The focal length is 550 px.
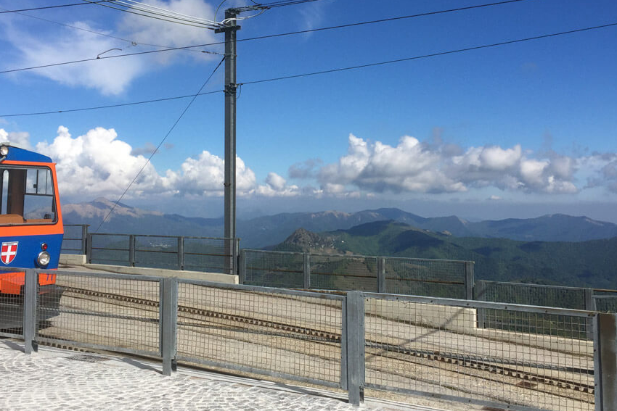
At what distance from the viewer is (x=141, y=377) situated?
7111 mm

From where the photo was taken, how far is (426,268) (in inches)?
537

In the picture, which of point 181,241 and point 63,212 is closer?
point 63,212

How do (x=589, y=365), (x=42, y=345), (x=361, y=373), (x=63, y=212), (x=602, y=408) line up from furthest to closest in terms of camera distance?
1. (x=63, y=212)
2. (x=42, y=345)
3. (x=589, y=365)
4. (x=361, y=373)
5. (x=602, y=408)

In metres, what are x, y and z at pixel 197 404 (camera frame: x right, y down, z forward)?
(-1.20, 2.16, 6.06)

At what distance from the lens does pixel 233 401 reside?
20.4 ft

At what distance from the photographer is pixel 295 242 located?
187 feet

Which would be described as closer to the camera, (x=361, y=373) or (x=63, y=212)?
(x=361, y=373)

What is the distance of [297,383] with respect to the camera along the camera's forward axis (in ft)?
24.0

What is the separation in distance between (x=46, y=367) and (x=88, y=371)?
2.16 feet

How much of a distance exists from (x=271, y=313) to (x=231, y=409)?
2041 mm

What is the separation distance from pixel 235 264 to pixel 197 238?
6.17 ft

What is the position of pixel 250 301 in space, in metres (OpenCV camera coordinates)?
(-0.84, 1.39, 8.08)

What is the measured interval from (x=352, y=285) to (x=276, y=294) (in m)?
7.09

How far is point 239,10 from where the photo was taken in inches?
713

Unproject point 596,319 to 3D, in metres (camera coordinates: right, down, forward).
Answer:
(2.70, 1.07, 5.32)

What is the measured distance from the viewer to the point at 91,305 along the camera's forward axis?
9315mm

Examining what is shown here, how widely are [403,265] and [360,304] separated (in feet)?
25.4

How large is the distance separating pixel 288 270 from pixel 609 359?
35.6 ft

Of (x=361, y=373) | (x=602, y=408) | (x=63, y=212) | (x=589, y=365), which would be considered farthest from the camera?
(x=63, y=212)

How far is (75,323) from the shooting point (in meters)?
8.54

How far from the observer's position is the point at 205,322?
9.82 meters

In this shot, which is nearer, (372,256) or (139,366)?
(139,366)
